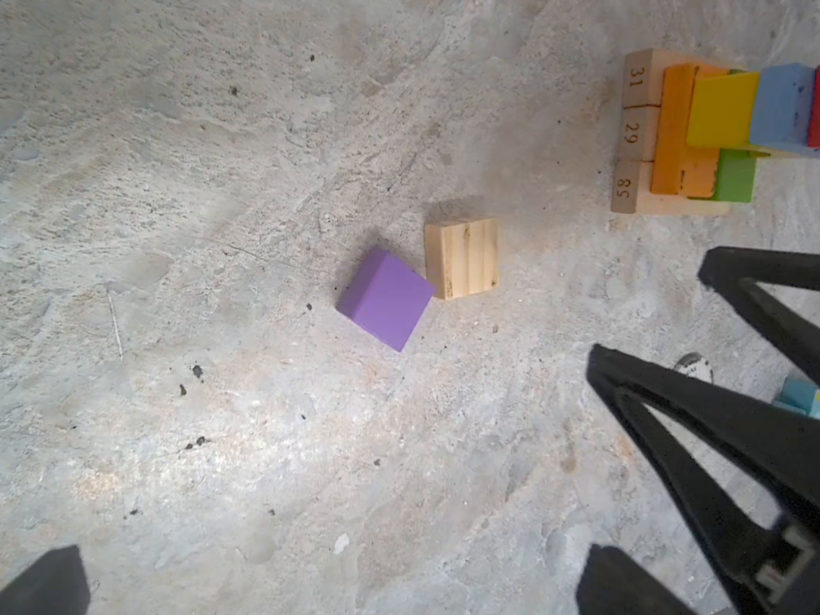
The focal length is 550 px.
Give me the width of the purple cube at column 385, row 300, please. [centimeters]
Looks like 3 centimeters.
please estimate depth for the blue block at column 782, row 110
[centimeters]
I'd say 22 centimeters.
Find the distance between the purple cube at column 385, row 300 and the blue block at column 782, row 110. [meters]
I get 0.18 meters.
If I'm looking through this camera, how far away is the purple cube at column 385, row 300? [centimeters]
Depth: 22 centimeters.
